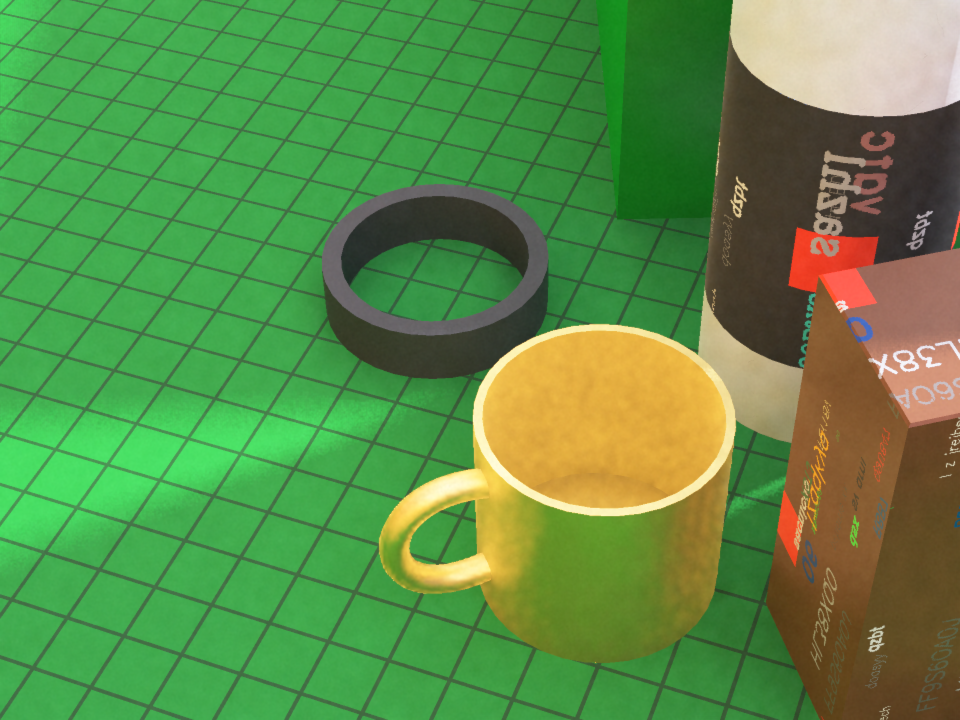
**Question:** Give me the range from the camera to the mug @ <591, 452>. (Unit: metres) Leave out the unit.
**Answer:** 0.638

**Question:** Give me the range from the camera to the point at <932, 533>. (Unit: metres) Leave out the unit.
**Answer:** 0.491

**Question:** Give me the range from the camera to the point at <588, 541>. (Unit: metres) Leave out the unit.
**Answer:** 0.545

